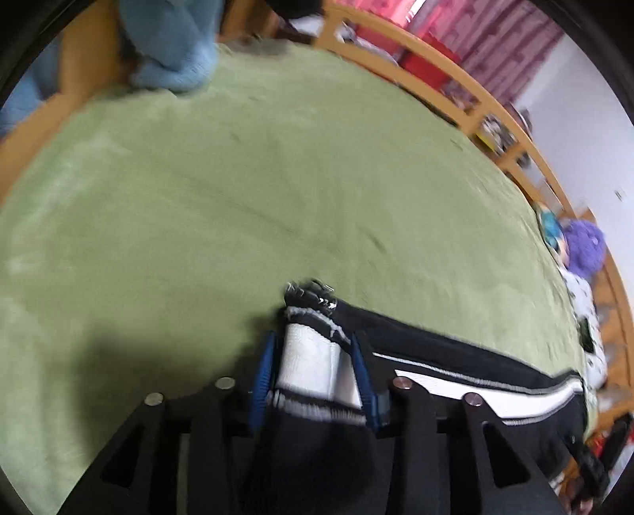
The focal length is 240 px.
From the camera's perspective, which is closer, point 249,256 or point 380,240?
point 249,256

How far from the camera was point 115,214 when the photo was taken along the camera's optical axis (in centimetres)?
14.0

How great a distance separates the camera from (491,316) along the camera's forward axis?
263mm

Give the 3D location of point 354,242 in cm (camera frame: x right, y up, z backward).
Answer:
(3.7, 3.0, -22.0)

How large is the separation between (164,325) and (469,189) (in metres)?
0.600

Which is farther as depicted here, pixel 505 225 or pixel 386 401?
pixel 505 225

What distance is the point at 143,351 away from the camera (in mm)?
113

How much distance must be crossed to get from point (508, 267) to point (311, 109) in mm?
460

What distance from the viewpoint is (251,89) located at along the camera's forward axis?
0.306m

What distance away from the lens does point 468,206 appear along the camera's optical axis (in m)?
0.396

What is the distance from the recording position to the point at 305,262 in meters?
0.188

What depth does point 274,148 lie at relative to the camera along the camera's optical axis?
24.6 centimetres

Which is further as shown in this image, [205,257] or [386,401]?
[205,257]

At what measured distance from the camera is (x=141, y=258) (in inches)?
5.39

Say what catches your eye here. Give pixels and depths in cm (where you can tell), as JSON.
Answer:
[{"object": "blue fluffy blanket", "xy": [174, 51]}, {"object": "wooden bed rail", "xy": [436, 75]}, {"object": "pants", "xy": [475, 368], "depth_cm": 17.8}]

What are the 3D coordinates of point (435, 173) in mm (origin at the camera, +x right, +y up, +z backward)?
(232, 195, -395)

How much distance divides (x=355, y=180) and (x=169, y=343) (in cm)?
24.9

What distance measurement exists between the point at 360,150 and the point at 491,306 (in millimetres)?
290
